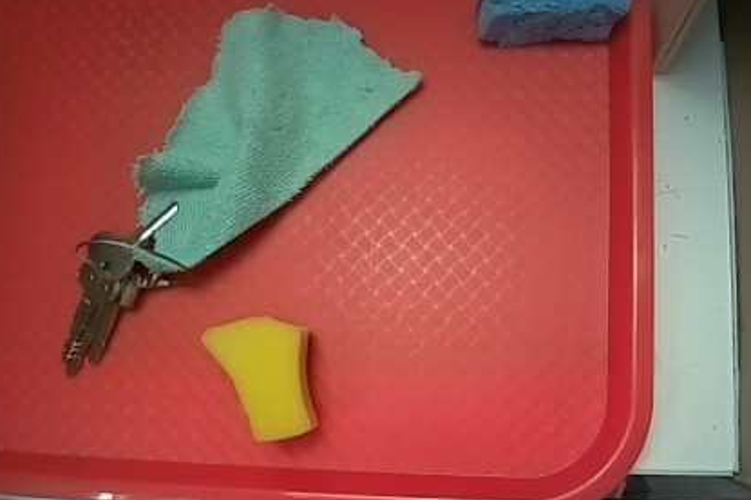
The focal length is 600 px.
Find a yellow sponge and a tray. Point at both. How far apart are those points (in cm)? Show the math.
Yellow sponge: pixel (265, 374), depth ≈ 25.8 cm
Tray: pixel (621, 258), depth ≈ 28.6 cm
Gap across the image ≈ 17.2 cm
Depth gap = 28.6 - 25.8 = 2.8 cm
Straight-line distance = √(gap across the image² + depth gap²) = √(17.2² + 2.8²) = 17.4 cm
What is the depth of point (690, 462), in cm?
28.9
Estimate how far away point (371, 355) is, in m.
0.29
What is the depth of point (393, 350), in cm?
29.0
